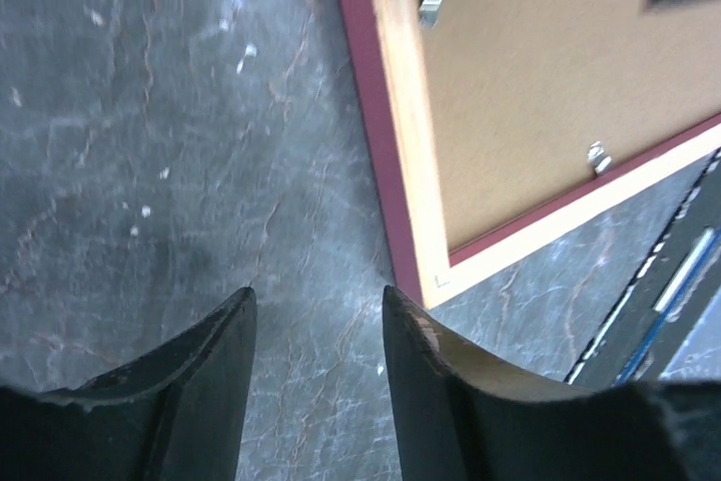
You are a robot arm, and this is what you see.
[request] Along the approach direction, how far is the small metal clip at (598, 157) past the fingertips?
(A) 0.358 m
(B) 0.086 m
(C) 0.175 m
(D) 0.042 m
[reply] B
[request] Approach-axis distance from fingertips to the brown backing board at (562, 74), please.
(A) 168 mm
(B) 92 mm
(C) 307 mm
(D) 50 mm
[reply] B
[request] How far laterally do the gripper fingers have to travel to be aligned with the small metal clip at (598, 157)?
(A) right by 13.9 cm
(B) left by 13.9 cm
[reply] A
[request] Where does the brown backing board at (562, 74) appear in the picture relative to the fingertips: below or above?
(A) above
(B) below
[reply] A
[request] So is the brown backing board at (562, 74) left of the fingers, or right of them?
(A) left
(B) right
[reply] B
